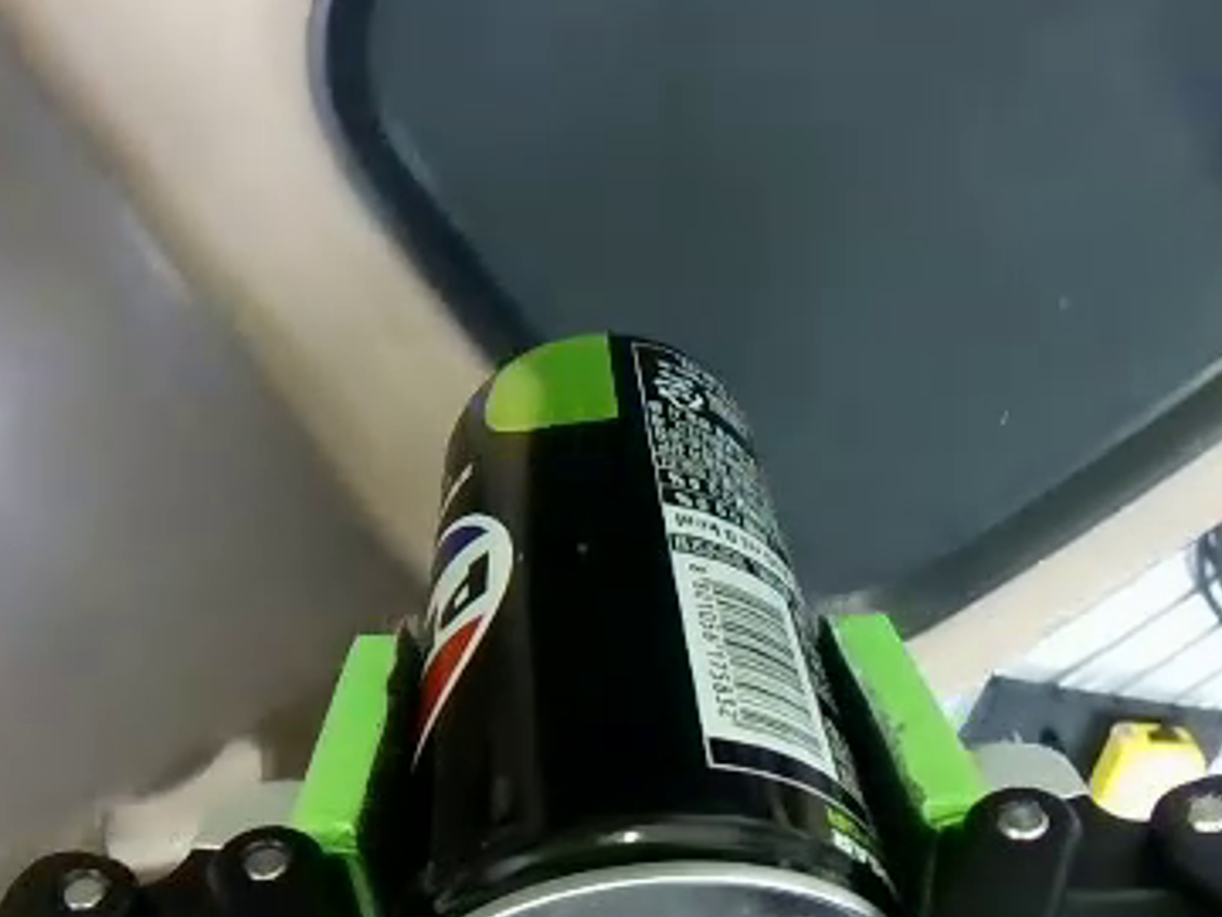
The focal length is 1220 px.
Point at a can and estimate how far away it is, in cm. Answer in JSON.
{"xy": [653, 901], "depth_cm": 9.2}
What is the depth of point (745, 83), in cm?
31.8
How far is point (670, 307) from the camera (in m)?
0.341
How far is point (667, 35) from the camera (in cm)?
31.2
